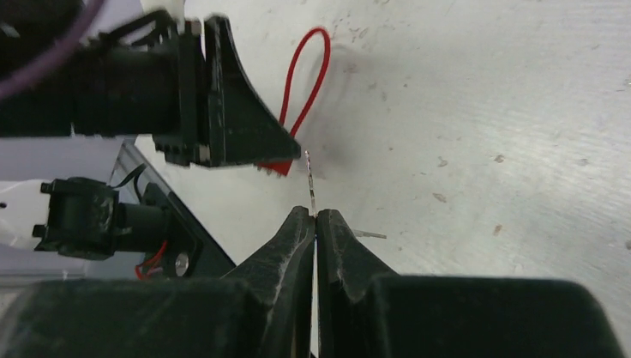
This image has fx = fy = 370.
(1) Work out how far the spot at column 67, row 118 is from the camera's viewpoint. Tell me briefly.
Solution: Around 8.3 in.
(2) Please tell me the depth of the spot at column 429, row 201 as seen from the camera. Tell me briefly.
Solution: It's 9.9 in away.
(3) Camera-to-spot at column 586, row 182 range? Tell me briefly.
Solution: Around 7.5 in.
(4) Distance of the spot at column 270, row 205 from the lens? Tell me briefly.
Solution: It's roughly 14.7 in from the lens.
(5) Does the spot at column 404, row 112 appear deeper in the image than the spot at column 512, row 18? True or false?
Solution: true
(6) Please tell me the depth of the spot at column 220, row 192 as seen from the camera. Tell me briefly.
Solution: It's about 17.6 in away.
